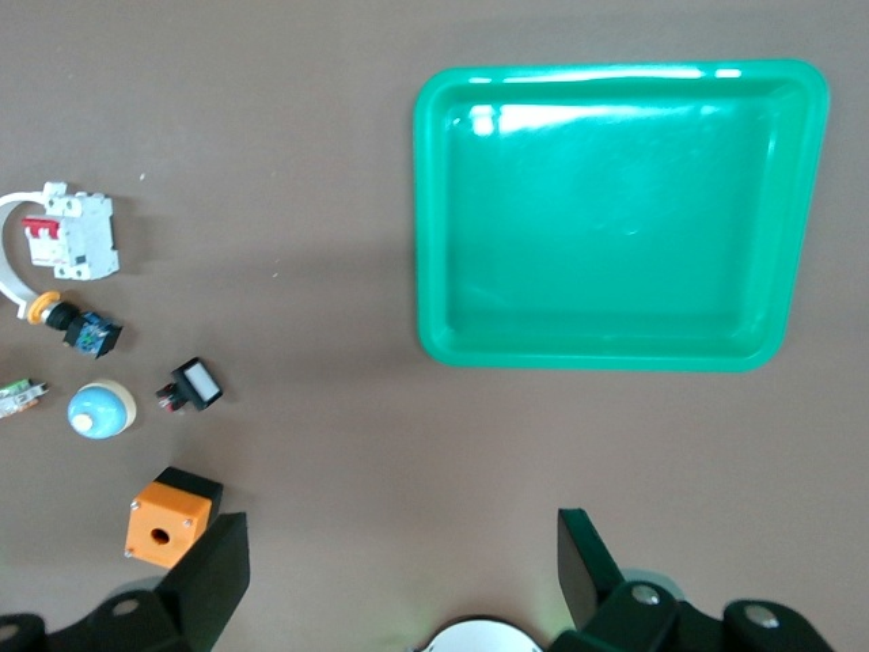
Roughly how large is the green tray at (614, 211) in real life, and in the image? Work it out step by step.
Physical span ~ 33.3 cm
Opposite edges: (417, 215), (807, 215)
Span in the image = 807 - 417 = 390 px
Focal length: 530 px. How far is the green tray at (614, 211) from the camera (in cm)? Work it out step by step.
Depth = focal length * physical span / span in the image = 530 * 33.3 / 390 = 45.3 cm
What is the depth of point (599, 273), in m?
0.49
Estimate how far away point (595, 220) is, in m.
0.48
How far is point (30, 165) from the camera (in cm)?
51.4
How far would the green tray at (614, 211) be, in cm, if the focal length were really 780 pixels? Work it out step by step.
Depth = focal length * physical span / span in the image = 780 * 33.3 / 390 = 66.6 cm
